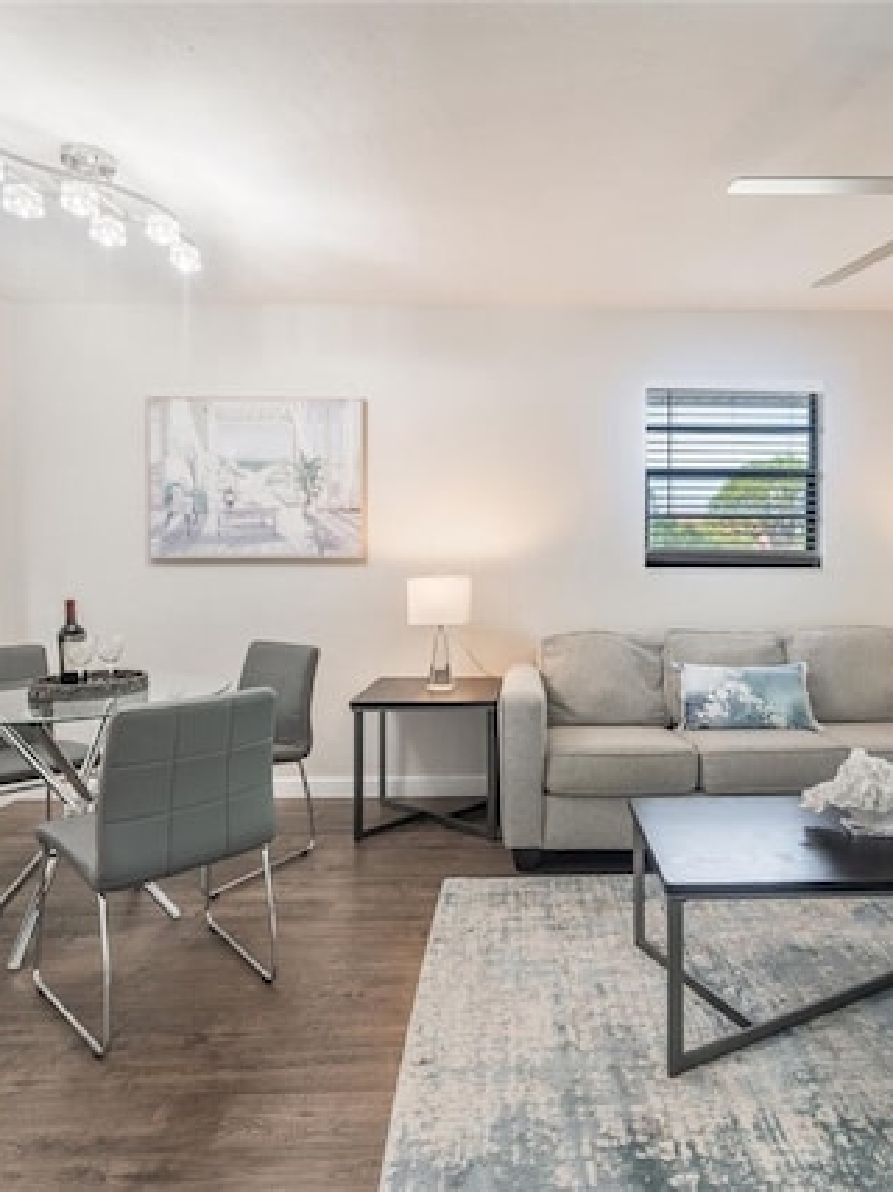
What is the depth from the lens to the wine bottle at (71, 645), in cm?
242.6
